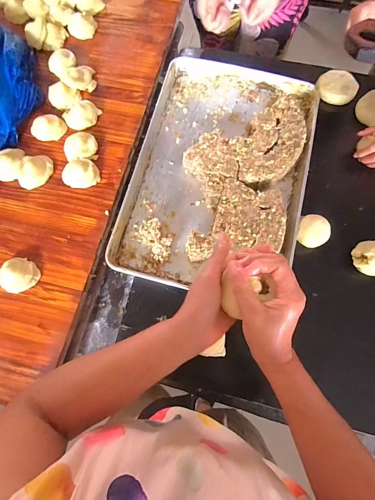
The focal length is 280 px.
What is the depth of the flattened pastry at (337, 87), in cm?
76.4
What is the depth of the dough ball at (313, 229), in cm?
65.4
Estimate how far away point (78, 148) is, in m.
0.689
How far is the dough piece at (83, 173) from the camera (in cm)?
68.1
